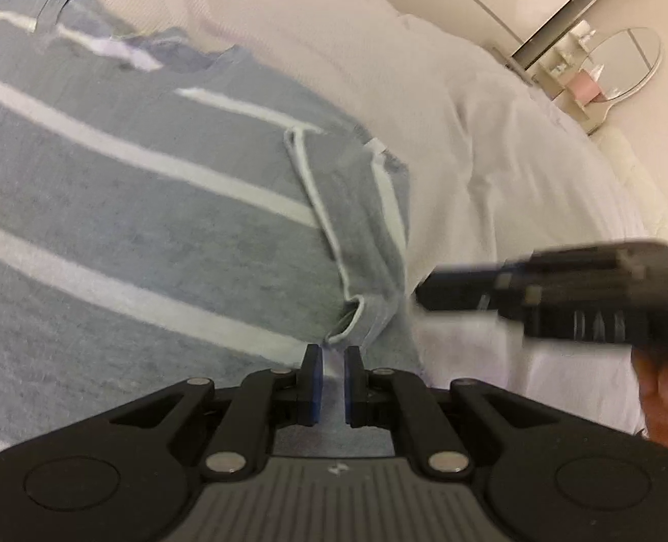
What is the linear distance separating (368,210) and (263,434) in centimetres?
17.9

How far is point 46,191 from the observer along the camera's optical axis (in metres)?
0.131

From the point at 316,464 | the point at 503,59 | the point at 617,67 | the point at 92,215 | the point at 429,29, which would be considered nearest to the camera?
the point at 316,464

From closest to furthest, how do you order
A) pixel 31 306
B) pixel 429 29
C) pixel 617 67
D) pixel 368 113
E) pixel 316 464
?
1. pixel 316 464
2. pixel 31 306
3. pixel 368 113
4. pixel 429 29
5. pixel 617 67

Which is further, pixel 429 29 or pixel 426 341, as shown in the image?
pixel 429 29

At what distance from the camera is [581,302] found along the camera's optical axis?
12.2cm

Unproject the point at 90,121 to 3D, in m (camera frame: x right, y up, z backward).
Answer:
(-0.129, 0.079, -0.160)

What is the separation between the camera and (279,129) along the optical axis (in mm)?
239

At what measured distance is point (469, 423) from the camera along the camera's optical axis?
7.8 cm

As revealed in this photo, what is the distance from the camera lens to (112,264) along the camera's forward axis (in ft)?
0.455

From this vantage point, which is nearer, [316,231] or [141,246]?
[141,246]

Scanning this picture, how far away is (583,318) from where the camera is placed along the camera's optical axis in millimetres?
121

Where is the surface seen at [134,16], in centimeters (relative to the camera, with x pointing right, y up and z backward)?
(-15.3, 19.3, -21.2)

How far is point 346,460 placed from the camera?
0.063 meters

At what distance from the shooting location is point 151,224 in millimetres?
158

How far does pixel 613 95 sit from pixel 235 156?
5.176 feet

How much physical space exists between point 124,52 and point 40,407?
0.219 m

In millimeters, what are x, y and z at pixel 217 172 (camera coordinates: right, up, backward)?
(-63, 53, -194)

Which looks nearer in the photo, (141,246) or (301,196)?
(141,246)

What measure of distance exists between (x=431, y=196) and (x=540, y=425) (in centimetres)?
25.0

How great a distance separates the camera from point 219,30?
25.9cm

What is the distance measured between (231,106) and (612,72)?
164.2cm

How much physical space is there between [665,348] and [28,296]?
239 millimetres
